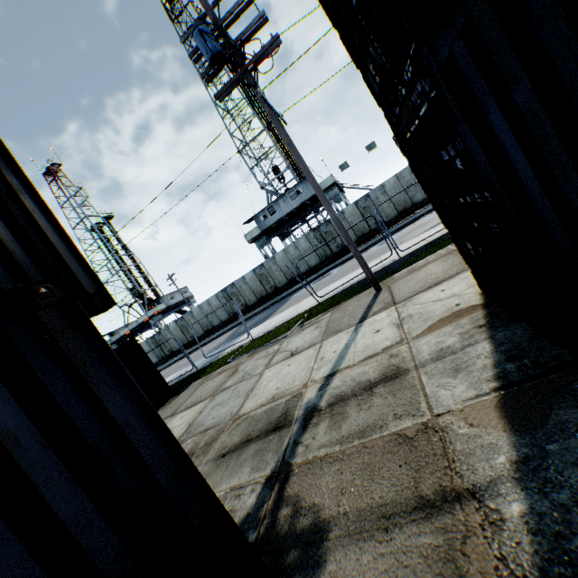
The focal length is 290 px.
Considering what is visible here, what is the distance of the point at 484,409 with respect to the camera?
280 centimetres

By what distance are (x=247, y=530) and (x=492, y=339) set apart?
367cm

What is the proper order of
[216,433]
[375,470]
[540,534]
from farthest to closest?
[216,433] > [375,470] > [540,534]

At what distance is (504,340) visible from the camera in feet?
11.5

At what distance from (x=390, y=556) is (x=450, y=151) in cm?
365

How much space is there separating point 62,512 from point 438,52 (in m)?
3.66

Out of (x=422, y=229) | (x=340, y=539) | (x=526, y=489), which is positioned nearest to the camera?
(x=526, y=489)

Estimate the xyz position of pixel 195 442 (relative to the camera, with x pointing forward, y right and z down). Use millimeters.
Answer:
(6266, -2027, 3338)

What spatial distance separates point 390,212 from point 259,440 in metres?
22.3

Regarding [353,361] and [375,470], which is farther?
[353,361]

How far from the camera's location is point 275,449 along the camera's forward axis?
14.0 ft

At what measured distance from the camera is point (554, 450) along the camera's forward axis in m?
2.13

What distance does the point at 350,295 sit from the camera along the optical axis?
418 inches

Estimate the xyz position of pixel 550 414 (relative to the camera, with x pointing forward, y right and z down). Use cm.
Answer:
(238, 216, 104)

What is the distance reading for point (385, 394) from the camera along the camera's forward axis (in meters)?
3.93

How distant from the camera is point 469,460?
244 centimetres

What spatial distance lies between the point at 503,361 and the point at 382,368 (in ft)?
5.58

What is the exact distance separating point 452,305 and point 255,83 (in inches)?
305

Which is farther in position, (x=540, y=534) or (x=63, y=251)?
(x=63, y=251)

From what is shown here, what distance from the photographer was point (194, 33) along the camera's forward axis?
25.1 ft

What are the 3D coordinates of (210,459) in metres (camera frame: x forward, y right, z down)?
(5.16, -1.40, 3.04)

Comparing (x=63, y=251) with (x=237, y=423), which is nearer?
(x=63, y=251)

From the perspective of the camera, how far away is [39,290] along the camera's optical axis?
191 cm
